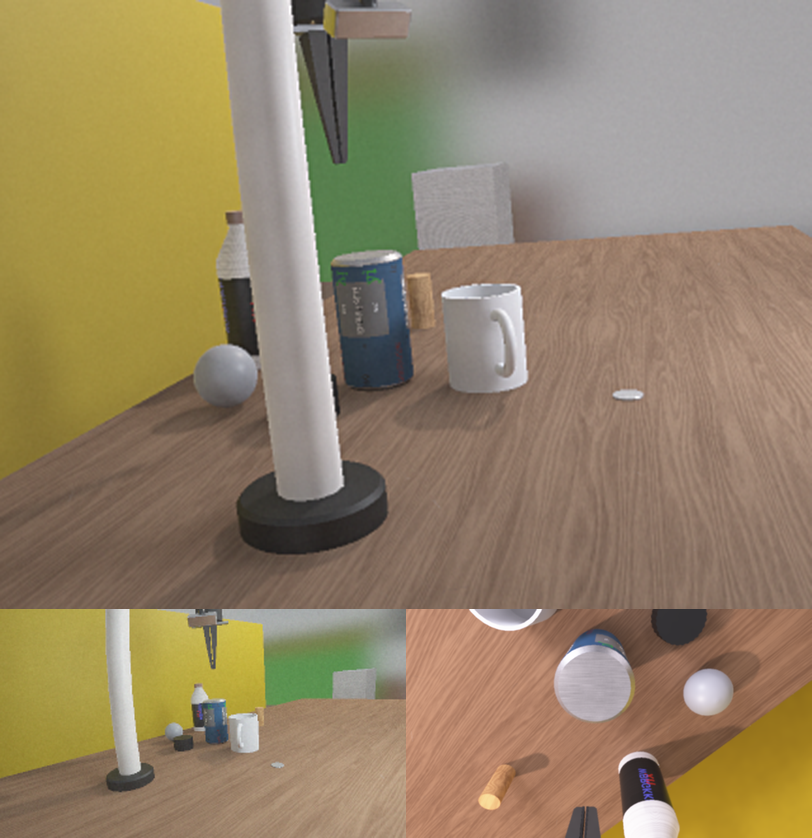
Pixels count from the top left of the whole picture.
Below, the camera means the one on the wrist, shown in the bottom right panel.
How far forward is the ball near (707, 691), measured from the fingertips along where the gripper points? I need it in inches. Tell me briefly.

The along-axis distance from the fingertips to the ball near (707, 691) works out to 6.1 inches.

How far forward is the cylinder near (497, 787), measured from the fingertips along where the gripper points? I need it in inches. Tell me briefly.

The along-axis distance from the fingertips to the cylinder near (497, 787) works out to 6.0 inches.

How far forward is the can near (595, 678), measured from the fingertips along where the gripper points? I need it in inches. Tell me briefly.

The along-axis distance from the fingertips to the can near (595, 678) works out to 3.4 inches.

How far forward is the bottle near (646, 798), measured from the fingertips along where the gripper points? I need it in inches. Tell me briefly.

The along-axis distance from the fingertips to the bottle near (646, 798) works out to 4.1 inches.

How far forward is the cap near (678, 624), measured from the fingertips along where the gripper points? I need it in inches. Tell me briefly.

The along-axis distance from the fingertips to the cap near (678, 624) works out to 7.0 inches.

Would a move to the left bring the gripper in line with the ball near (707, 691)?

No.

